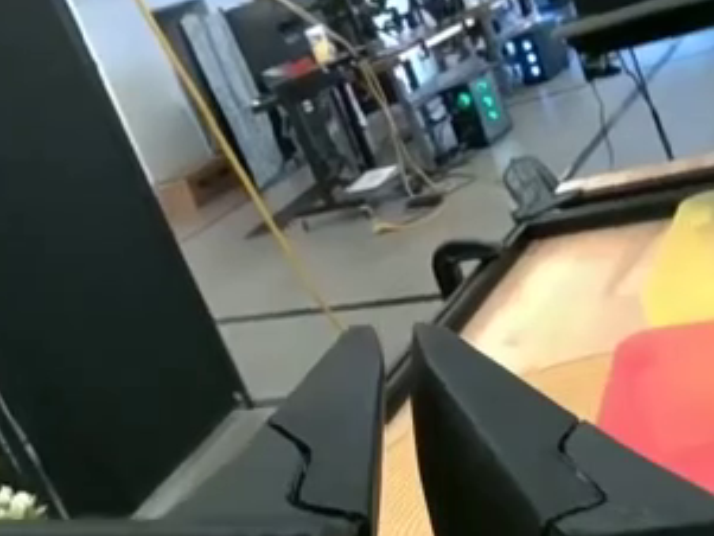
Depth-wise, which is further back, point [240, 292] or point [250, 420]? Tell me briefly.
Point [240, 292], it's more distant.
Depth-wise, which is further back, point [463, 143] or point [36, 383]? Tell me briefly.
Point [463, 143], it's more distant.
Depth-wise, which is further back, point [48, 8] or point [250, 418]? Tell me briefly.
Point [250, 418], it's more distant.
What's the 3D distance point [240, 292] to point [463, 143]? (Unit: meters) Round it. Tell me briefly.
About 1.9 metres apart.
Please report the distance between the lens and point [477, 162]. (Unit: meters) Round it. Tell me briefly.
5.0 metres from the camera.
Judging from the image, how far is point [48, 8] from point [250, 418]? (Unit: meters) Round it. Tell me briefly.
Straight line: 1.6 metres.
